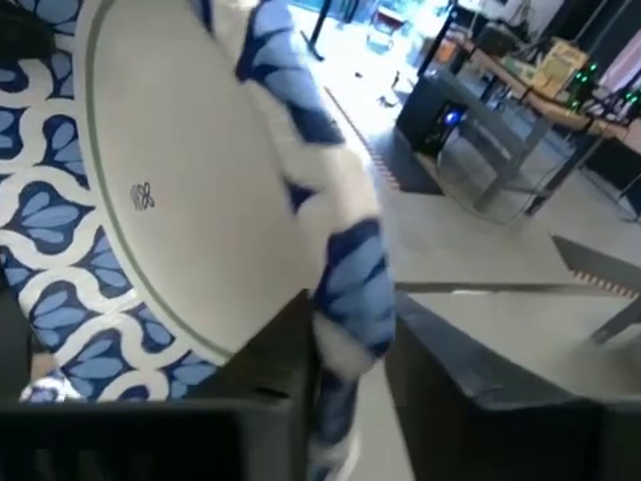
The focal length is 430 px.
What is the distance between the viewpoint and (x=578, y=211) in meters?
4.223

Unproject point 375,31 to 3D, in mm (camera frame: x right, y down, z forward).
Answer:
(601, -2267, 4689)

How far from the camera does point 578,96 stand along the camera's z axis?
333.3cm

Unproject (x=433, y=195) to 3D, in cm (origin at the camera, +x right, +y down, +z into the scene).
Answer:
(86.3, -34.3, 333.1)

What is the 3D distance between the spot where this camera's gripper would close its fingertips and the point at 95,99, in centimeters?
13.4

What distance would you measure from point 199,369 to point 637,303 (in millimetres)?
3048

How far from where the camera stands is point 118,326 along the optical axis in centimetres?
18.5

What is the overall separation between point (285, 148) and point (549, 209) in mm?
4433

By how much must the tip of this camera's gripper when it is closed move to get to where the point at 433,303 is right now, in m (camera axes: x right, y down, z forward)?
(0.577, 0.311, 2.158)

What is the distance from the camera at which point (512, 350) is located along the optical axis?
223.2 cm

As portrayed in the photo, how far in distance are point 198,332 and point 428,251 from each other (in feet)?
8.440

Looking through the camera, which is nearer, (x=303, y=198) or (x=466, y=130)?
(x=303, y=198)

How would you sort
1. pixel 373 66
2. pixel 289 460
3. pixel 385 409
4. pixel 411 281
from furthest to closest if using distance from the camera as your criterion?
pixel 373 66
pixel 411 281
pixel 385 409
pixel 289 460

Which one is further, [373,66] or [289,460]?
[373,66]

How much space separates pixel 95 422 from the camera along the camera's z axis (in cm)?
3.5

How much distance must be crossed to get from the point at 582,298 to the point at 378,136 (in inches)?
79.45

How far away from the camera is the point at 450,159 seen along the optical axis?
402.4cm

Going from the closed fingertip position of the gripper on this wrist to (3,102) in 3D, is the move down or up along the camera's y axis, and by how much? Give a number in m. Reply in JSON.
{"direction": "up", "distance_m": 0.071}

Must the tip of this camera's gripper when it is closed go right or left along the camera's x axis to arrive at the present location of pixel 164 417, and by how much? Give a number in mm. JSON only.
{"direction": "left", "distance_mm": 23}

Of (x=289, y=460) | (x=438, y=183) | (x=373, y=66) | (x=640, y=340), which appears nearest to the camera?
(x=289, y=460)

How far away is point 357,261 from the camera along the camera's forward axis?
81 millimetres

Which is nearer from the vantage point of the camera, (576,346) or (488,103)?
(576,346)

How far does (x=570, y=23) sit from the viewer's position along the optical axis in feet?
13.398

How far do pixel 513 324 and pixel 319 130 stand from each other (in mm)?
2599

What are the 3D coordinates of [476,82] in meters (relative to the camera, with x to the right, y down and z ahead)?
(1.508, -1.535, 4.198)

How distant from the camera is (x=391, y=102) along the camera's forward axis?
4.472 m

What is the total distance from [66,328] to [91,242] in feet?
0.122
